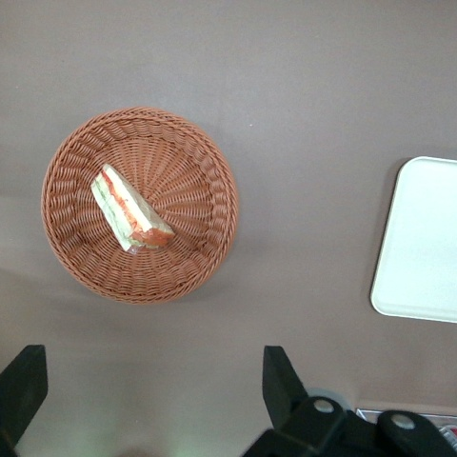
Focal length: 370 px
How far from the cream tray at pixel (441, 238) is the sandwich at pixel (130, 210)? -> Around 50.4 cm.
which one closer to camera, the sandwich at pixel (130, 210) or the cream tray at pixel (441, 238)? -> Going with the sandwich.
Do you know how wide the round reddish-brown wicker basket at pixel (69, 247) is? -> I'd estimate 29.2 cm.
